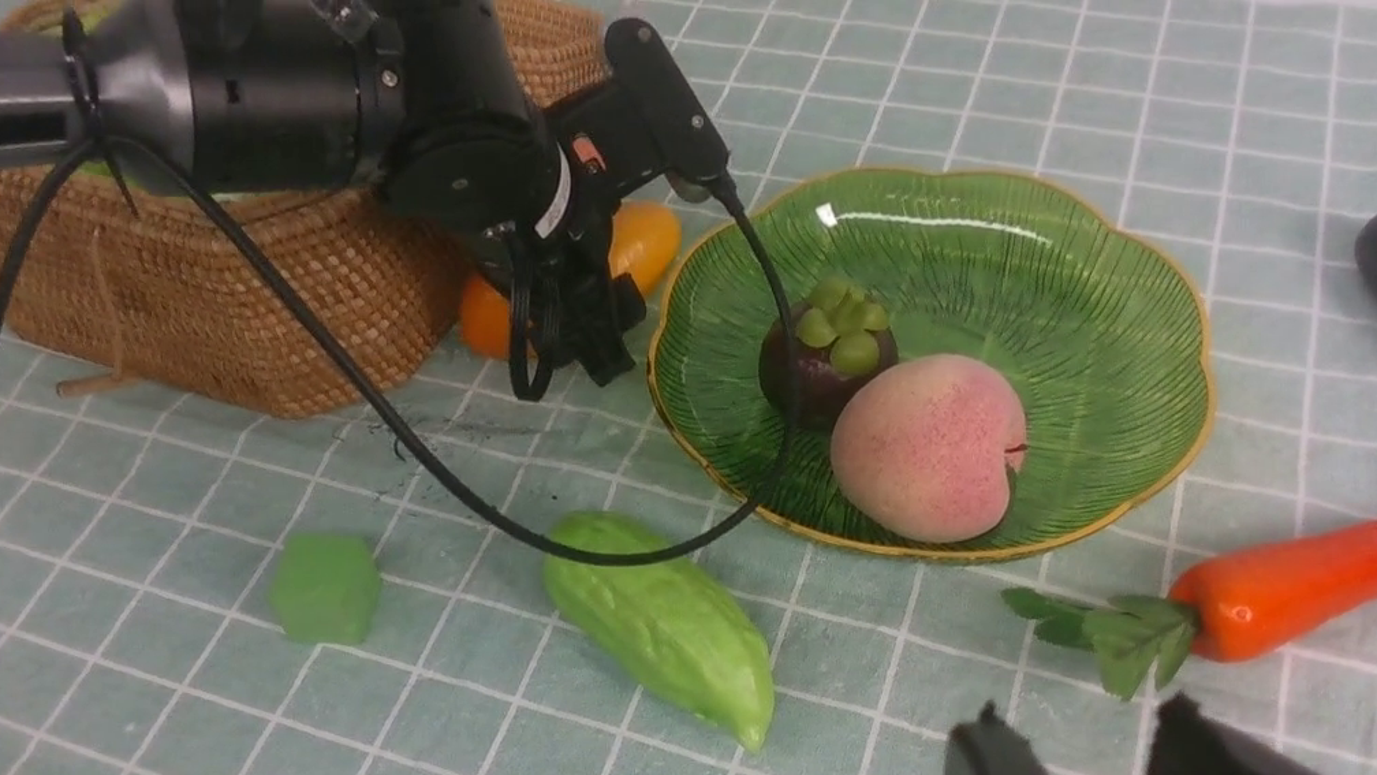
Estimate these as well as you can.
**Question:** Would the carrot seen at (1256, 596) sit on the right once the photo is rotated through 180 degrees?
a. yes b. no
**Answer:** b. no

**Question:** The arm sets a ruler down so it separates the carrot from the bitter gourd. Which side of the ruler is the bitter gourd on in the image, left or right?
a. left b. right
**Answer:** a. left

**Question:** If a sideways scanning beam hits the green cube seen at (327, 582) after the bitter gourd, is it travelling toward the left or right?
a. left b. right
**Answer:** a. left

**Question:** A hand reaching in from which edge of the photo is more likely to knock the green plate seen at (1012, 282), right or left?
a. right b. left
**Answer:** a. right

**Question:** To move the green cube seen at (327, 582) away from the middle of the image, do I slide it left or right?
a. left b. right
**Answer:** a. left

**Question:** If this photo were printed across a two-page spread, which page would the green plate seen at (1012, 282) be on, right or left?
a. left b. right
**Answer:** b. right

